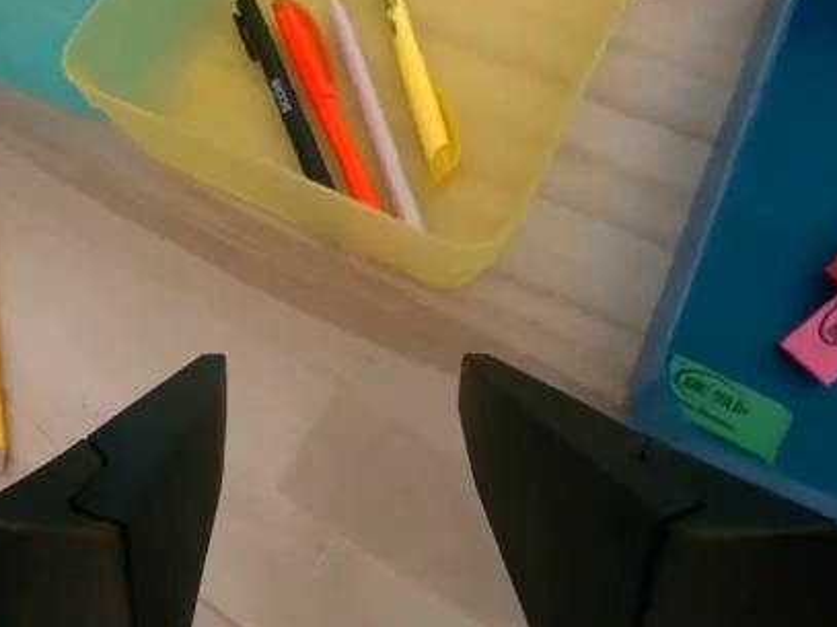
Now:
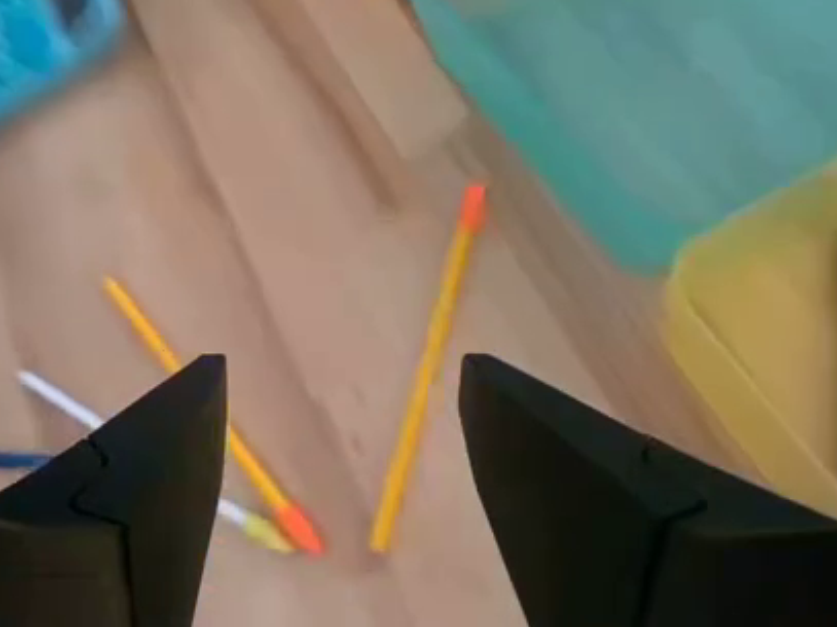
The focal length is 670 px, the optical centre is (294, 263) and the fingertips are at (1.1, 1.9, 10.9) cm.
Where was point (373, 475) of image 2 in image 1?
out of view
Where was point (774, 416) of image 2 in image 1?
[208, 141]
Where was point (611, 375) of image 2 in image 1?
[124, 201]
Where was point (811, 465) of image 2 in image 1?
[257, 164]
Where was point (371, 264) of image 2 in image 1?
out of view
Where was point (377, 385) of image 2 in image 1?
out of view
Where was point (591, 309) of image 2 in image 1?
[88, 159]
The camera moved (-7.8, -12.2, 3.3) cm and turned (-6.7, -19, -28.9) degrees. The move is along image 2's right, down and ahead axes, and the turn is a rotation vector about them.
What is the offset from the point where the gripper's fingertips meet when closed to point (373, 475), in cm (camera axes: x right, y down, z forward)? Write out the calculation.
Match in image 1: out of view, so can't triangulate
Depth ~ 29.1 cm
Right of the camera = (x - centre x) * depth / focal length = (373 - 294) * 29.1 / 670 = 3.4 cm
Down from the camera = (y - centre y) * depth / focal length = (475 - 263) * 29.1 / 670 = 9.2 cm
Offset = (right, down, depth) - fingertips = (3.4, 9.2, 29.1) - (1.1, 1.9, 10.9) = (2.3, 7.3, 18.2) cm
Would the fingertips close on that exact spot? no
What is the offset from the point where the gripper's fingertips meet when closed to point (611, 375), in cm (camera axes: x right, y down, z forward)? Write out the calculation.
Match in image 1: (124, 201)
Lens distortion: small
With the camera's turn undone = (124, 201) rotated by (6.7, 19, 28.9) degrees = (410, 105)
Disparity in y = 105 - 375 = -270 px
Pixels from centre = 105 - 263 = -158 px
Depth = (focal length * move down - pixels from centre * move ahead) / disparity = (670 * (-12.2) - (-158) * 3.3) / (-270) = (-8174 - (-521.4)) / (-270) = -7652.6 / (-270) = 28.3 cm
Right of the camera = (x - centre x) * depth / focal length = (611 - 294) * 28.3 / 670 = 13.4 cm
Down from the camera = (y - centre y) * depth / focal length = (375 - 263) * 28.3 / 670 = 4.7 cm
Offset = (right, down, depth) - fingertips = (13.4, 4.7, 28.3) - (1.1, 1.9, 10.9) = (12.3, 2.8, 17.4) cm
Would the fingertips close on that exact spot? no
